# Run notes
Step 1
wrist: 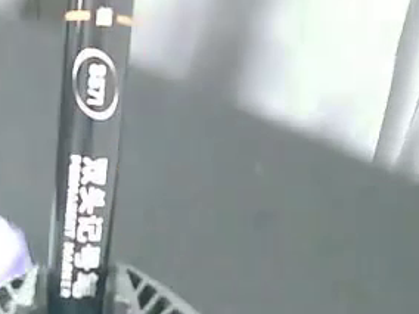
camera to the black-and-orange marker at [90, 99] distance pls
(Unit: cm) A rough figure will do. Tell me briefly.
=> Approximately 13 centimetres.
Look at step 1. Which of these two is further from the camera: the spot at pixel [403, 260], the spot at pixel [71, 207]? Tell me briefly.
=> The spot at pixel [403, 260] is the farther one.
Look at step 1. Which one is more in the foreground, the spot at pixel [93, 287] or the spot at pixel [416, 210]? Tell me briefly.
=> Looks like the spot at pixel [93, 287].
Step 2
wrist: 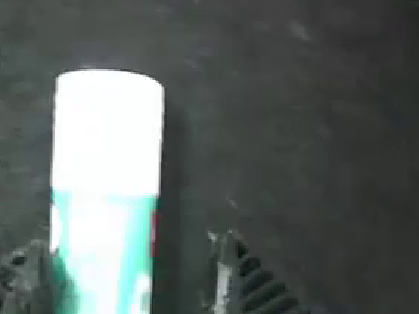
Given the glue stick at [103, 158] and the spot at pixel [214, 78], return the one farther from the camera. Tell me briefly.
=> Probably the spot at pixel [214, 78].
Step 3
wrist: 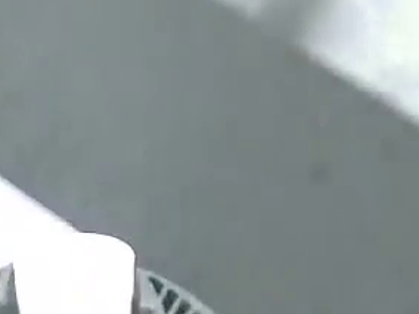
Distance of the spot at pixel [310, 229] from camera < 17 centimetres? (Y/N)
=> N
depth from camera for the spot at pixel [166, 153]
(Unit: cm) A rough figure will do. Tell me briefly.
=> Depth: 39 centimetres.
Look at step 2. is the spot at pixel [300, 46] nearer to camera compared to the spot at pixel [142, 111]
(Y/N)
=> N
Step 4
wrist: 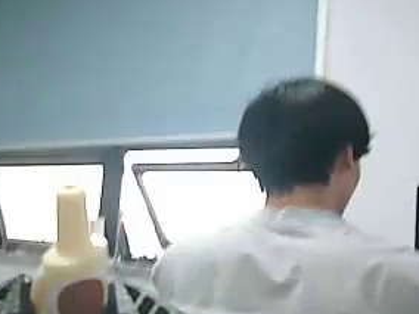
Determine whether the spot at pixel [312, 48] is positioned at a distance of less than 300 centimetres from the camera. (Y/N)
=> Y
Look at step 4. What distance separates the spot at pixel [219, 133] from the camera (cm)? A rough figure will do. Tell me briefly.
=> Around 197 centimetres.
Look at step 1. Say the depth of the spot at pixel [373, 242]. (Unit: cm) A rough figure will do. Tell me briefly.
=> Somewhere near 41 centimetres.
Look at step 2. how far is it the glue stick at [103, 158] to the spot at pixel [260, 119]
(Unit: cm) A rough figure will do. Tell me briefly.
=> Looks like 4 centimetres.
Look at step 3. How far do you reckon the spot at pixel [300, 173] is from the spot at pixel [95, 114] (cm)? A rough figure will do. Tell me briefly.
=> Best guess: 12 centimetres.
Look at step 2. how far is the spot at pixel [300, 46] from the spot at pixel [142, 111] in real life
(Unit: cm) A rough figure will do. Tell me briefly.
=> I'd say 4 centimetres.
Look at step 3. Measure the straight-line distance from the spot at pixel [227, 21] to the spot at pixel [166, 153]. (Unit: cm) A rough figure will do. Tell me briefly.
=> About 11 centimetres.
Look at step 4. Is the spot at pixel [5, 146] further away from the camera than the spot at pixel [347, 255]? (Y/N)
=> Y
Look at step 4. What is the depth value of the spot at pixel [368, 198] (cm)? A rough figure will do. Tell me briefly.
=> About 175 centimetres from the camera.
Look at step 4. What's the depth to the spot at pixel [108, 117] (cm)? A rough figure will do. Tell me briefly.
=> Depth: 218 centimetres.
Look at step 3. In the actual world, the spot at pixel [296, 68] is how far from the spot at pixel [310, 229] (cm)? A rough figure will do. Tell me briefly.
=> The distance is about 11 centimetres.
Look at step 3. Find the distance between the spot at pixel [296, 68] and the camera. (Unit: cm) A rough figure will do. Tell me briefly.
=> Somewhere near 44 centimetres.
